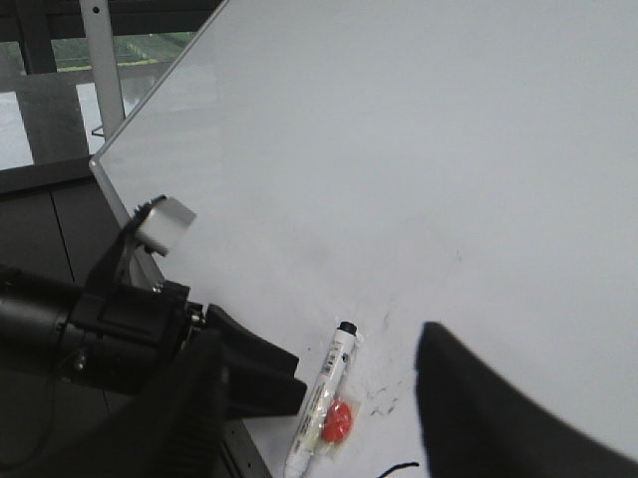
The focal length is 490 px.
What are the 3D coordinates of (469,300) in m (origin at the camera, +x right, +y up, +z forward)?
(0.100, -0.049, 0.334)

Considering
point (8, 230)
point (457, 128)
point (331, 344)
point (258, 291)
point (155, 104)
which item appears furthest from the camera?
point (8, 230)

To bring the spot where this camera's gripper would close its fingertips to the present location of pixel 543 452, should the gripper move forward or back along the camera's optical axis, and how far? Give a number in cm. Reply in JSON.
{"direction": "back", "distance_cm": 5.3}

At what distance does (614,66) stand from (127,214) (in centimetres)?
59.4

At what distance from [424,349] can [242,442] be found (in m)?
0.332

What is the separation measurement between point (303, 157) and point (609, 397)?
34.4 centimetres

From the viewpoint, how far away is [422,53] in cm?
47.0

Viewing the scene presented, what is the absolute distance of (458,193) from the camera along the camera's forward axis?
1.234 feet

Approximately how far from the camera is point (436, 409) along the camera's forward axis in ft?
0.321

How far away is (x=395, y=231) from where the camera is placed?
1.302ft

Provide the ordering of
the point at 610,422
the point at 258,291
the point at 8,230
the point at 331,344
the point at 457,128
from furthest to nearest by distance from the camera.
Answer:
the point at 8,230 > the point at 258,291 > the point at 457,128 > the point at 331,344 > the point at 610,422

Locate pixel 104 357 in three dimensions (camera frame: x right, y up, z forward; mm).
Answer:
(-119, -70, 267)

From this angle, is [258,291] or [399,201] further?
[258,291]

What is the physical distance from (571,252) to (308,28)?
44.5cm

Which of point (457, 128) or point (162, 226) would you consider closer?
point (162, 226)

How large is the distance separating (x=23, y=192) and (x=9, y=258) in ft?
0.439

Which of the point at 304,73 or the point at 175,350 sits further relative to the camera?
the point at 304,73

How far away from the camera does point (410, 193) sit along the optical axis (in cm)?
40.5

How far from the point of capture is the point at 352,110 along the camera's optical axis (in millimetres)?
497

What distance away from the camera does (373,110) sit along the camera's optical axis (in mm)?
477

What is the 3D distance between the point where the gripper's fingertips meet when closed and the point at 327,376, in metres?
0.242

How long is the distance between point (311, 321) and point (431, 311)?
10.6 cm

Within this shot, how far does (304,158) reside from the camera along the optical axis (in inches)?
20.06

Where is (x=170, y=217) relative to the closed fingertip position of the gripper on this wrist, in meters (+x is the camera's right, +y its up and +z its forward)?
(-0.086, 0.038, 0.158)

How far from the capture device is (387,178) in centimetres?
42.7

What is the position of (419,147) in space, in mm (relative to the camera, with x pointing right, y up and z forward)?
(83, 70, 420)

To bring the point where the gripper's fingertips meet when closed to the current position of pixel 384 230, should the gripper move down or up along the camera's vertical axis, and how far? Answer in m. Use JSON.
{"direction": "up", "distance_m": 0.030}
